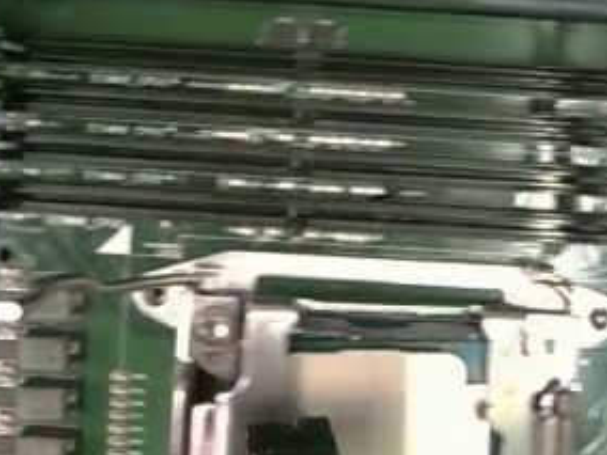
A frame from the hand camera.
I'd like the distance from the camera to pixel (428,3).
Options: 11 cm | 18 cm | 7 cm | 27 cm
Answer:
18 cm
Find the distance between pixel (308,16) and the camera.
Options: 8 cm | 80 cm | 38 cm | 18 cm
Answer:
18 cm
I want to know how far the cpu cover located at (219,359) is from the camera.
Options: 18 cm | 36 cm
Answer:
18 cm
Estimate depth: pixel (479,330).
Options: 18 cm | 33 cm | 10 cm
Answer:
18 cm
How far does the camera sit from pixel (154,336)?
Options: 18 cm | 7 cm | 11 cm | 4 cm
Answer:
18 cm
